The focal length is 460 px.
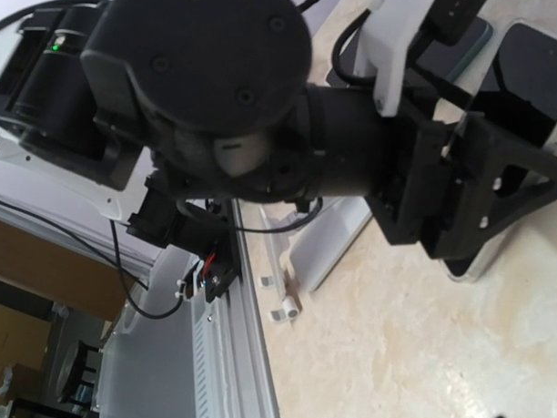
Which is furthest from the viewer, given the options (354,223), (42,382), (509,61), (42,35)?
(42,382)

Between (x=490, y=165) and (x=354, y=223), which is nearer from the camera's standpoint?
(x=490, y=165)

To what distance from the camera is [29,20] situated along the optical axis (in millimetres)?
216

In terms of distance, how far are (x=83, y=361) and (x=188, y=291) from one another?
174.0cm

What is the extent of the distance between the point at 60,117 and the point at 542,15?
32.4cm

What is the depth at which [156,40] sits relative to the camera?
0.433ft

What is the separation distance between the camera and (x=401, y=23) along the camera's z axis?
188 millimetres

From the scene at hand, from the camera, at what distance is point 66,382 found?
6.572ft

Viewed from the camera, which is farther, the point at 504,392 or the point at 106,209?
the point at 106,209

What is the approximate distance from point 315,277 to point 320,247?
30 millimetres

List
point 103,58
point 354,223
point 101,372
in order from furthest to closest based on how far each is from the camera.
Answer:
1. point 101,372
2. point 354,223
3. point 103,58

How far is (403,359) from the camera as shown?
28.6 centimetres

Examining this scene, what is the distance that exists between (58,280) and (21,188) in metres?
0.964

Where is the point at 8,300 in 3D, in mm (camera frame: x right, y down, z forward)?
(-4450, 1511, 6923)

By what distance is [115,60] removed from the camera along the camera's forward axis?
0.425 ft

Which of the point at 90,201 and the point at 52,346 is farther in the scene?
the point at 52,346

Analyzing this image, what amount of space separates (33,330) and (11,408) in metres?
5.045

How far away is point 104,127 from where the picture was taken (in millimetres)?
179

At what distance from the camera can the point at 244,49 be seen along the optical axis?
135mm

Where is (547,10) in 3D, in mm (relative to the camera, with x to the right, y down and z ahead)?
(196, -145, 296)

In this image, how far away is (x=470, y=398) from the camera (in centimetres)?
23.3

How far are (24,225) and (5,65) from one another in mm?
681

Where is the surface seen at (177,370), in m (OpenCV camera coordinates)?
(-0.134, 0.212, 0.586)
